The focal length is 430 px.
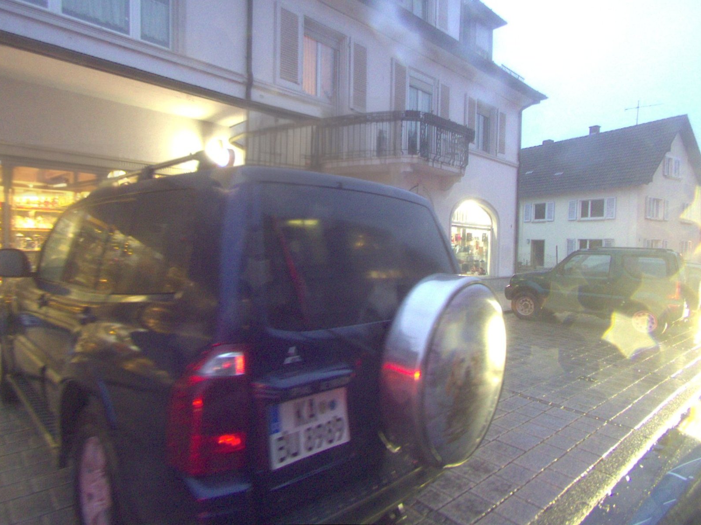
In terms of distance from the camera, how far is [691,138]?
1139 inches

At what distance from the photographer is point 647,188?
26372 mm

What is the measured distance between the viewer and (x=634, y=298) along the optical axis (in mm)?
8717

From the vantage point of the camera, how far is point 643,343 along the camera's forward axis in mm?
7936

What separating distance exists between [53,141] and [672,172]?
33.5 metres

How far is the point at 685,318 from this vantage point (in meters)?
8.84

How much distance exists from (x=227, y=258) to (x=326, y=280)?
2.22 feet

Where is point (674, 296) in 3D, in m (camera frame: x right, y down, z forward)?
(6.00, 0.61, 8.36)

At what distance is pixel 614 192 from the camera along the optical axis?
27.3 meters

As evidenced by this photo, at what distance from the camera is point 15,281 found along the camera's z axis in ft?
10.5

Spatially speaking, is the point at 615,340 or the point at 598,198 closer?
the point at 615,340

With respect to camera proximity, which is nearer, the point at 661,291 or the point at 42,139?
the point at 42,139

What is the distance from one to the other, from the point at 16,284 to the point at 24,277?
7 cm

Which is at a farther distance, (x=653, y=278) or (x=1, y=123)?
(x=653, y=278)

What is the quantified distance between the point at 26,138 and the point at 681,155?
3455 cm

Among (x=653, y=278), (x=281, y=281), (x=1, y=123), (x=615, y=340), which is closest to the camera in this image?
(x=281, y=281)

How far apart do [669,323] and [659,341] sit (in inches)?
58.3

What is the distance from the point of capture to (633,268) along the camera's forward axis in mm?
9754

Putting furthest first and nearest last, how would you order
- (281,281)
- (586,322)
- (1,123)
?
(586,322)
(1,123)
(281,281)

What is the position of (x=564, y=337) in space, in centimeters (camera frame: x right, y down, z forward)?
(382, 130, 799)

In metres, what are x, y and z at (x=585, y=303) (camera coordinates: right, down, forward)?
(4.87, 0.82, 9.29)

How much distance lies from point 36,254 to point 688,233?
3600cm

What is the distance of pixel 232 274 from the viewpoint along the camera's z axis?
7.26 ft
